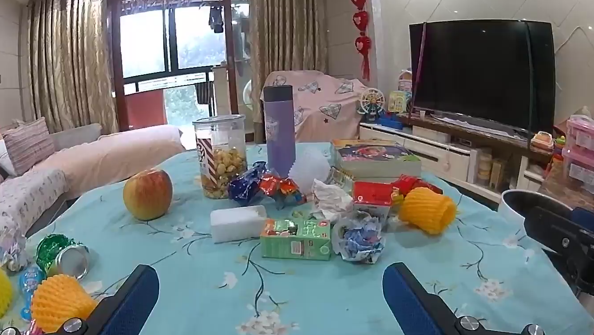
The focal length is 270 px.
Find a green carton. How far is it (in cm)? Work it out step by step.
Pixel: (295, 239)
Endpoints: (260, 237), (330, 240)
Size in pixels = sqrt((330 - 260)^2 + (240 - 237)^2) = 70 px
Real size: about 8.3 cm
Distance = focal length * real size / size in pixels = 270 * 8.3 / 70 = 32.0 cm
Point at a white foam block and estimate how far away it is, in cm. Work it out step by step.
Pixel: (238, 222)
Endpoints: (210, 227), (265, 221)
Size in pixels = sqrt((265 - 210)^2 + (227 - 221)^2) = 55 px
Real size: about 7.5 cm
Distance = focal length * real size / size in pixels = 270 * 7.5 / 55 = 36.8 cm
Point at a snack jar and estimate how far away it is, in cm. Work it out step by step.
Pixel: (220, 156)
Endpoints: (218, 116), (227, 190)
Size in pixels = sqrt((227 - 218)^2 + (190 - 116)^2) = 75 px
Real size: about 13.1 cm
Distance = focal length * real size / size in pixels = 270 * 13.1 / 75 = 47.2 cm
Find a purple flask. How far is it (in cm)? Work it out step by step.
Pixel: (279, 127)
Endpoints: (265, 132), (294, 130)
Size in pixels = sqrt((294 - 265)^2 + (132 - 130)^2) = 29 px
Real size: about 6.0 cm
Distance = focal length * real size / size in pixels = 270 * 6.0 / 29 = 55.9 cm
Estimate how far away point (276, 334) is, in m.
0.217
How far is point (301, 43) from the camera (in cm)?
279.1
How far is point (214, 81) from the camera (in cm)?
365.4
